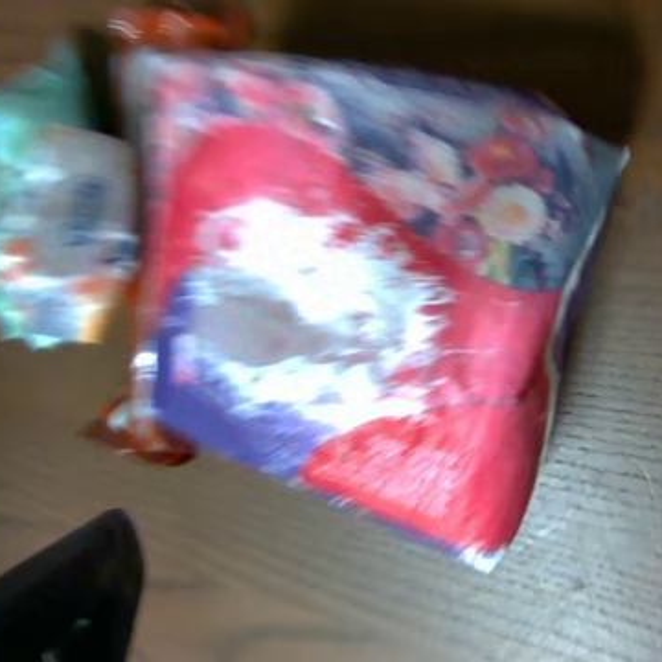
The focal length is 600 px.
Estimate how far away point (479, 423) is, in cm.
14.8
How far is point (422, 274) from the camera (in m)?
0.142
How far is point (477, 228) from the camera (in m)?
0.137
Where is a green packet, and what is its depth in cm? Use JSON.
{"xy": [34, 210], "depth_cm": 17.4}
